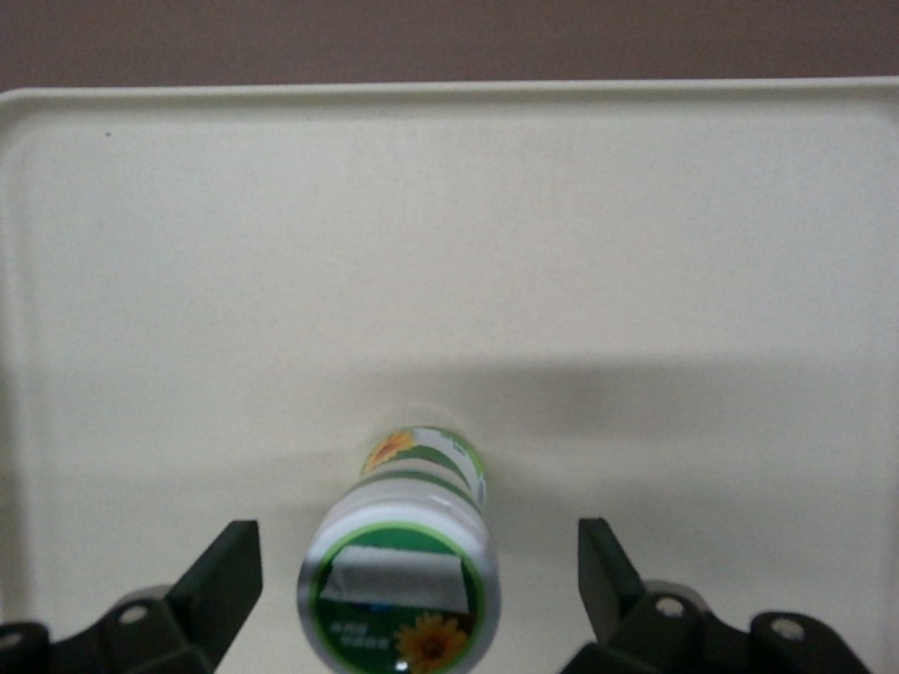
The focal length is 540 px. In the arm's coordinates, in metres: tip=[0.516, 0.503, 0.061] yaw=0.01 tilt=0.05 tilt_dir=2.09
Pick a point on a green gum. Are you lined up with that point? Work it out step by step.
Green gum: pixel (401, 591)
Spot straight below the gripper: (422, 523)
Offset right in the picture ≈ -0.003 m
Offset up in the picture ≈ -0.007 m
Picture right, in the arm's axes = (cos(yaw), sin(yaw)) = (cos(0.01), sin(0.01)) = (1.000, 0.010)
Picture up, in the arm's axes = (-sin(yaw), cos(yaw)) = (-0.010, 1.000)
Move = offset right · picture right + offset up · picture up = -0.003 · (1.000, 0.010) + (-0.007) · (-0.010, 1.000) = (-0.003, -0.007) m
New position = tip + move = (0.516, 0.503) + (-0.003, -0.007) = (0.513, 0.496) m
Length of the move = √((-0.003)² + (-0.007)²) = 0.008 m
Lined up (within 0.02 m)? 0.008 < 0.02, so yes
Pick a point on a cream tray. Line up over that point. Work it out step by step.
Cream tray: pixel (450, 253)
Spot straight below the gripper: (422, 523)
Offset right in the picture ≈ 0.007 m
Offset up in the picture ≈ 0.081 m
Picture right, in the arm's axes = (cos(yaw), sin(yaw)) = (cos(0.01), sin(0.01)) = (1.000, 0.010)
Picture up, in the arm's axes = (-sin(yaw), cos(yaw)) = (-0.010, 1.000)
Move = offset right · picture right + offset up · picture up = 0.007 · (1.000, 0.010) + 0.081 · (-0.010, 1.000) = (0.006, 0.081) m
New position = tip + move = (0.516, 0.503) + (0.006, 0.081) = (0.522, 0.584) m
Length of the move = √(0.006² + 0.081²) = 0.081 m
Lined up to begin with (within 0.02 m)? 0.081 ≥ 0.02, so no
